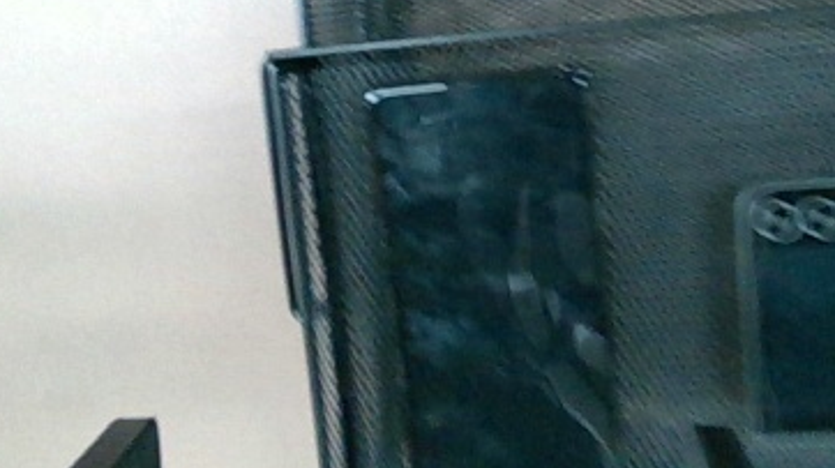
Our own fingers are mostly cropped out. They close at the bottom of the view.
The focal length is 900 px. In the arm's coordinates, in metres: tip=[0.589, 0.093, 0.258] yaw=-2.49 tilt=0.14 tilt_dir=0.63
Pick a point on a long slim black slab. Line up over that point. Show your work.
Long slim black slab: at (494, 305)
Spot straight below the gripper: (508, 261)
Offset right in the picture ≈ -0.004 m
Offset up in the picture ≈ -0.016 m
Picture right, in the arm's axes = (cos(yaw), sin(yaw)) = (cos(-2.49), sin(-2.49)) = (-0.795, -0.606)
Picture up, in the arm's axes = (-sin(yaw), cos(yaw)) = (0.606, -0.795)
Move = offset right * picture right + offset up * picture up = -0.004 * (-0.795, -0.606) + (-0.016) * (0.606, -0.795) = (-0.007, 0.015) m
New position = tip + move = (0.589, 0.093) + (-0.007, 0.015) = (0.582, 0.108) m
Distance to move = sqrt((-0.007)^2 + 0.015^2) = 0.017 m
Lined up before the move (within 0.02 m)? 0.017 < 0.02, so yes
